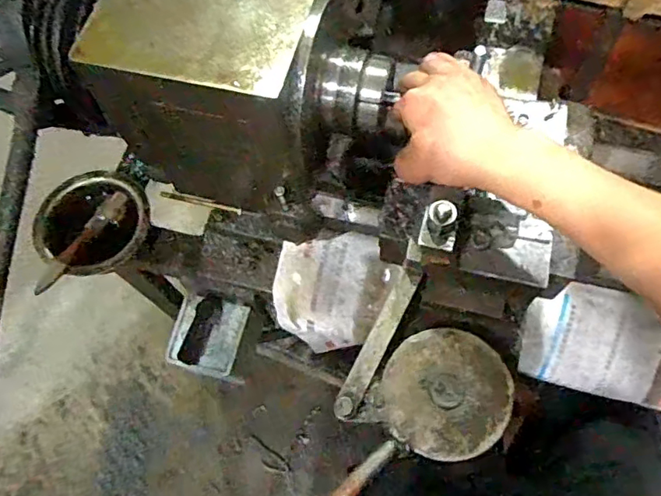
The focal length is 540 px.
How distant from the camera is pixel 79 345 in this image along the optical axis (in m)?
1.42

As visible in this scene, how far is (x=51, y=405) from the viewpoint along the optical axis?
136.1 cm

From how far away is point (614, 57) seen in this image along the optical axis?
60.7 centimetres

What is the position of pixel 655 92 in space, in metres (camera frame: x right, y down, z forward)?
(0.383, -0.184, 0.633)

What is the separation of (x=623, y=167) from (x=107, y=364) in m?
1.30

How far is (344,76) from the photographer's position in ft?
1.46

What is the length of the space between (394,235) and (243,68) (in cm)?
20.8

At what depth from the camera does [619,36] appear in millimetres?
585

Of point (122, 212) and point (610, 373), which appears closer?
point (610, 373)

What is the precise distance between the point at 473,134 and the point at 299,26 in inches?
6.25

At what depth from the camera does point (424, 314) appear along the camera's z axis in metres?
0.46

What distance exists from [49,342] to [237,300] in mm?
976

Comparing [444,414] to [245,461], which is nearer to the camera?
[444,414]

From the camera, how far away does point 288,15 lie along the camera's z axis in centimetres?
42.0

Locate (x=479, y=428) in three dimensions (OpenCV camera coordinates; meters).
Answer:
(0.114, 0.139, 0.411)

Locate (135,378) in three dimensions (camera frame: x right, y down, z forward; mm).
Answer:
(-501, 336, 1382)

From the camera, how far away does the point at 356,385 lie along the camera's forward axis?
0.43 metres

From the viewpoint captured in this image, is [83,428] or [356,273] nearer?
[356,273]

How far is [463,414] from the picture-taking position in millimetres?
417

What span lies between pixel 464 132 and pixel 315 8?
6.18 inches

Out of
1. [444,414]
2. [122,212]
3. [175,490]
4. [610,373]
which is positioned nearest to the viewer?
[444,414]

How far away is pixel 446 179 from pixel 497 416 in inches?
7.32

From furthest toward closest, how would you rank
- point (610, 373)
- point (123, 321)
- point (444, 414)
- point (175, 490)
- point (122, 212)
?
point (123, 321)
point (175, 490)
point (122, 212)
point (610, 373)
point (444, 414)
